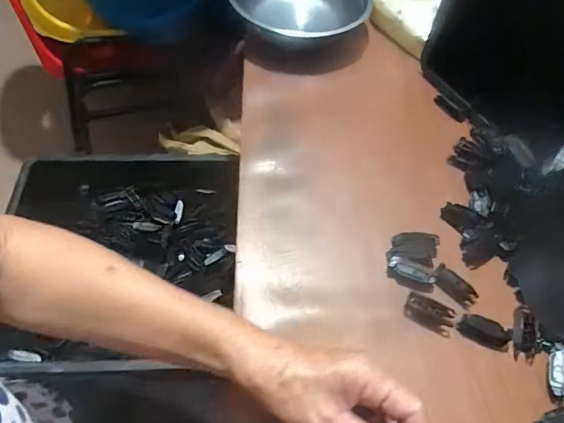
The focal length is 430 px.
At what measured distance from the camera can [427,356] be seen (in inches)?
16.06

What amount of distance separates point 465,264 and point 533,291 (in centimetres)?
7.0

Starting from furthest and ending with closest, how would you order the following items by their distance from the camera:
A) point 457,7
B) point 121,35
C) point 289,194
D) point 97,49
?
point 97,49 → point 121,35 → point 457,7 → point 289,194

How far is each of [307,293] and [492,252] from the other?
0.683ft

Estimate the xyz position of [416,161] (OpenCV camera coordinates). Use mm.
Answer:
(169, -63, 540)

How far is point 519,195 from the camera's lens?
18.13 inches

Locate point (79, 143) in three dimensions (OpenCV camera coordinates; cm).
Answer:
(-55.2, -18.6, 120.5)

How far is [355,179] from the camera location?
522mm

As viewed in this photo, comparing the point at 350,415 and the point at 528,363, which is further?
the point at 528,363

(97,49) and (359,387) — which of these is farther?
(97,49)

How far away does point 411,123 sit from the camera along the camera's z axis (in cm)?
57.4

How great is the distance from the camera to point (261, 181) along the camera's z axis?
19.65 inches

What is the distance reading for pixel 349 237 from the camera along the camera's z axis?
47.8cm

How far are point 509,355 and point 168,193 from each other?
2.388ft

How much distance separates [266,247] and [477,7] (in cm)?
41.0

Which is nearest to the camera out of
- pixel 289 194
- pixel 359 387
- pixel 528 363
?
pixel 359 387

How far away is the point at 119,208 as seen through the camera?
92.3 centimetres

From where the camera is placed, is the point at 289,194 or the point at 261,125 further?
the point at 261,125

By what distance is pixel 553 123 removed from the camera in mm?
555

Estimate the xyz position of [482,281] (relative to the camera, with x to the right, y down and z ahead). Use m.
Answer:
(0.212, 0.074, 0.449)

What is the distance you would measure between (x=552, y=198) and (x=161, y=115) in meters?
0.960

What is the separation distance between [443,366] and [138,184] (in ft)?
2.372

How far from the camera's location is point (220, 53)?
42.57 inches
